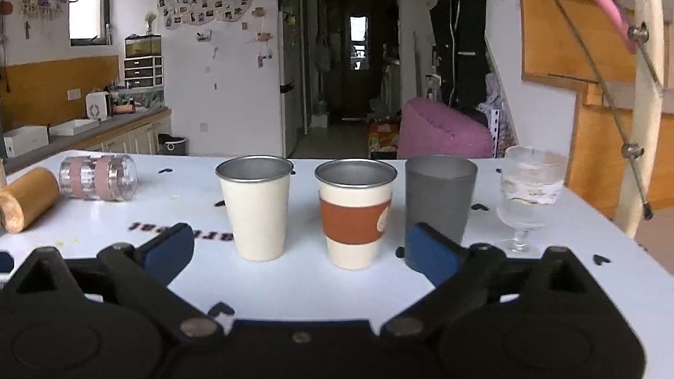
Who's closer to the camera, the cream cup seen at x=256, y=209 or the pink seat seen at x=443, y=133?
The cream cup.

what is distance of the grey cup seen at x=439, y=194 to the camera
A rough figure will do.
Maybe 29 cm.

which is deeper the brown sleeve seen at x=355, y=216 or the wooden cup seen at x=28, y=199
I think the wooden cup.

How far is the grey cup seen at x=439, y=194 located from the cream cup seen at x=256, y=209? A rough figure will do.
Around 17 cm, point to point.

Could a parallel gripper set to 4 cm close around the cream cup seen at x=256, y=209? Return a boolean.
false

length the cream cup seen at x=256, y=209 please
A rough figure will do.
I make the cream cup seen at x=256, y=209 about 11 cm.

